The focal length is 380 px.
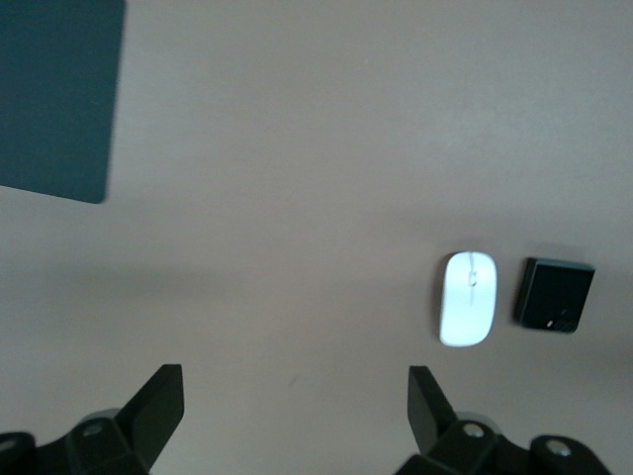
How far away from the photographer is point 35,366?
1.427 feet

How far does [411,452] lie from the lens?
48.2cm

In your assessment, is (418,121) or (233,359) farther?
(233,359)

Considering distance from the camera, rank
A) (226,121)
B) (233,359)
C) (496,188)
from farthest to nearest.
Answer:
(233,359)
(496,188)
(226,121)

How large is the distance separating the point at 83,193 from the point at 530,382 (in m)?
0.560

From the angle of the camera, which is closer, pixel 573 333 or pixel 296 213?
pixel 296 213

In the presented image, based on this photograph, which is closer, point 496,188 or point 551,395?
point 496,188

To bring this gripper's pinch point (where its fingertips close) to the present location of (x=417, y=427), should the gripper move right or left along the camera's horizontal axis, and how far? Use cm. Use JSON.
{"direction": "right", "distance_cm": 4.6}

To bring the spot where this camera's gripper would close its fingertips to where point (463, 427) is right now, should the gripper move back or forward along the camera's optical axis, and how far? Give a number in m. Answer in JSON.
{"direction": "back", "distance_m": 0.057}

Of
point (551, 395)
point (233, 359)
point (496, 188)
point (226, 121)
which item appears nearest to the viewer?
point (226, 121)

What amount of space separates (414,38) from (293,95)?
0.443 ft

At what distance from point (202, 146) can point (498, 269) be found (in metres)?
0.354

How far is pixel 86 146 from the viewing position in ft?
1.272

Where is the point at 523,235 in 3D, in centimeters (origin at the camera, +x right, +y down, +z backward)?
(23.0, -0.8, -43.1)

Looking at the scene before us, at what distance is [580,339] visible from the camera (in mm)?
461

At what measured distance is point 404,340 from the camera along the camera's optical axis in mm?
450

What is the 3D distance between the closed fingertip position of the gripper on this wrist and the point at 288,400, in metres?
0.323

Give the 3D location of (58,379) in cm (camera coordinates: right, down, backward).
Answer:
(-30.2, 15.9, -43.9)

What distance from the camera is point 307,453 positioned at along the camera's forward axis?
18.72 inches

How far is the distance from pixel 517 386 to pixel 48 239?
0.568 metres

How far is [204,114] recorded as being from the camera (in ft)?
1.272

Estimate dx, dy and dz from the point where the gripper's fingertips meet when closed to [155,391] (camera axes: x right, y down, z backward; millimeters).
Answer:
(-45, -12, 37)

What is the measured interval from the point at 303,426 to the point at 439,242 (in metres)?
0.275

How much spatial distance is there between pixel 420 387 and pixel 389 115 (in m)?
0.324

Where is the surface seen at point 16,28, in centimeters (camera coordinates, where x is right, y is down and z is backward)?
(-28.7, -20.2, -36.2)

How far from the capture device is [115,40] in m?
0.369

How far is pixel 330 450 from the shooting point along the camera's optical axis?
476 mm
